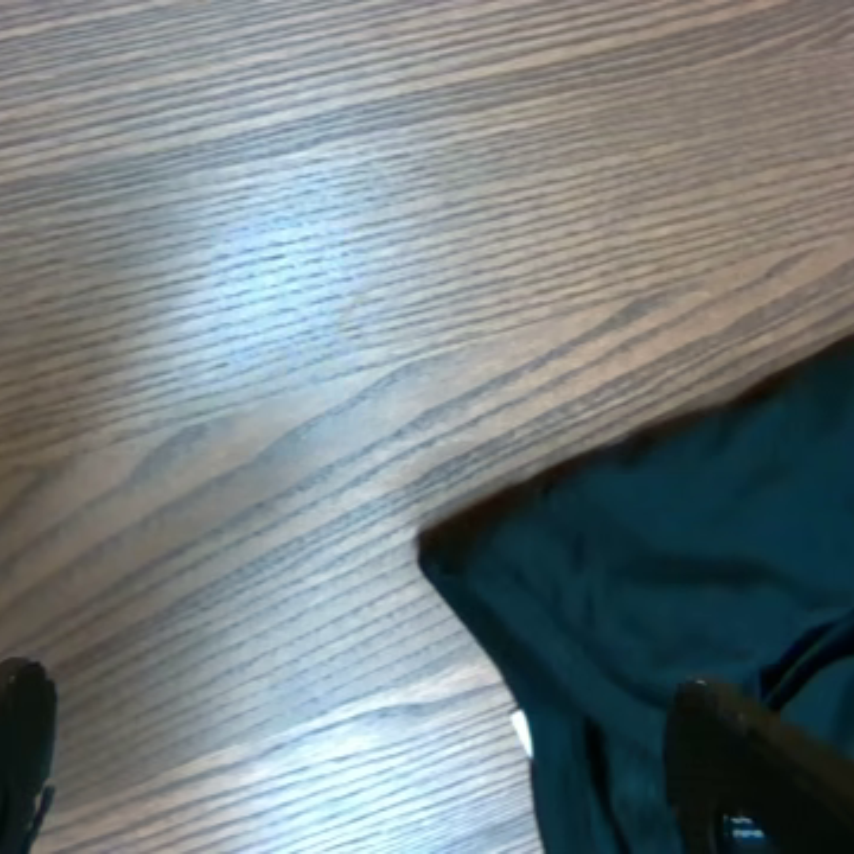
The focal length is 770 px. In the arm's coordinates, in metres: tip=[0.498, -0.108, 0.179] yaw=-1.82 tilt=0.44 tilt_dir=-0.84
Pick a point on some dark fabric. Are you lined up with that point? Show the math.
Dark fabric: pixel (781, 549)
Spot straight below the gripper: (229, 477)
Gap right in the image ≈ 0.219 m
Gap up in the image ≈ -0.032 m
Image right, in the arm's axes = (cos(yaw), sin(yaw)) = (cos(-1.82), sin(-1.82)) = (-0.247, -0.969)
Image up, in the arm's axes = (-sin(yaw), cos(yaw)) = (0.969, -0.247)
Move = gap right · image right + gap up · image up = 0.219 · (-0.247, -0.969) + (-0.032) · (0.969, -0.247) = (-0.085, -0.204) m
Goal = tip + move = (0.498, -0.108) + (-0.085, -0.204) = (0.413, -0.312) m
Length of the move = √((-0.085)² + (-0.204)²) = 0.221 m
Lined up (within 0.02 m)? 0.221 ≥ 0.02, so no
